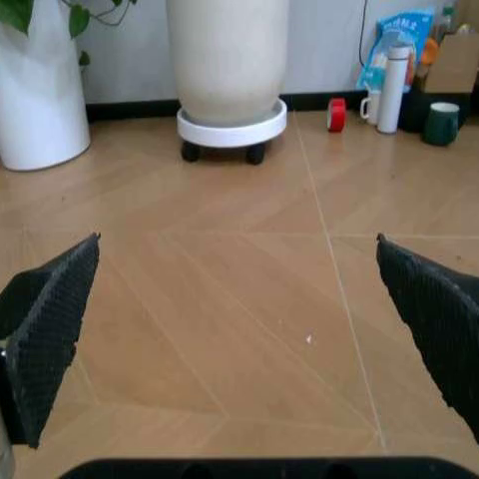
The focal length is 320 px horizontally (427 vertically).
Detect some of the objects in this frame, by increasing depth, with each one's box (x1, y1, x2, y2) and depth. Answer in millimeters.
- white cylindrical planter: [167, 0, 289, 127]; 913 mm
- white wheeled plant stand: [177, 99, 287, 165]; 1002 mm
- dark green mug: [422, 103, 460, 146]; 1006 mm
- white thermos bottle: [377, 44, 410, 134]; 1064 mm
- blue plastic bag: [356, 8, 434, 92]; 1146 mm
- red tape roll: [327, 98, 346, 133]; 1168 mm
- white mug: [360, 92, 381, 126]; 1208 mm

